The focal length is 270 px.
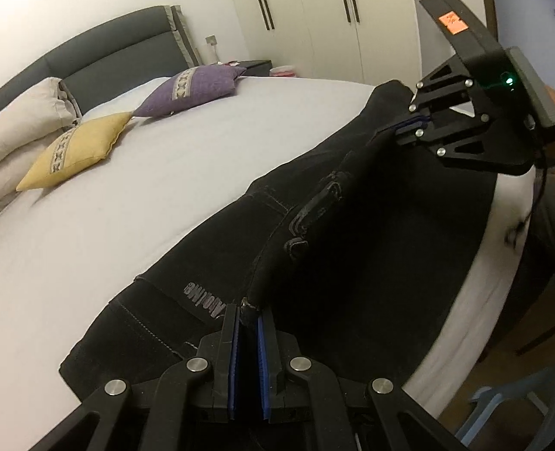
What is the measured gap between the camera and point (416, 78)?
49.10 inches

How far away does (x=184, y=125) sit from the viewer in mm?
848

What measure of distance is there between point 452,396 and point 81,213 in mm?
794

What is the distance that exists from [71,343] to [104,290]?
102 mm

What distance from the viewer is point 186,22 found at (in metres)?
1.735

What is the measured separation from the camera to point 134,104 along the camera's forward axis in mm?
1298

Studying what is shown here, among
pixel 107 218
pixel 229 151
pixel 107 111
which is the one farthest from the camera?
pixel 107 111

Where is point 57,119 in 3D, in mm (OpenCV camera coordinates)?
(-1197, -638, 1025)

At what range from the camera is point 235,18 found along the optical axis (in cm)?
194.8

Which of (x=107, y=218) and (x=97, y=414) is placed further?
(x=107, y=218)

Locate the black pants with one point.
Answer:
(299, 242)

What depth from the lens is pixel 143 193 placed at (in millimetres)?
533

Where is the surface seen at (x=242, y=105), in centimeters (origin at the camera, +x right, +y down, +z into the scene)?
(-11.2, -42.0, 86.0)

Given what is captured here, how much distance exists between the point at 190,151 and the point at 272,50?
1.873 metres

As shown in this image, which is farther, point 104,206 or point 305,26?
point 305,26

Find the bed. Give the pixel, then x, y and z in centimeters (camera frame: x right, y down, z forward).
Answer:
(118, 208), at (-34.9, -4.4, 51.4)

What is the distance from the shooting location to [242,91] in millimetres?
1056

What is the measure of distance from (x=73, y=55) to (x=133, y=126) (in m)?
1.163

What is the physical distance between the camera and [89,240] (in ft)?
1.474
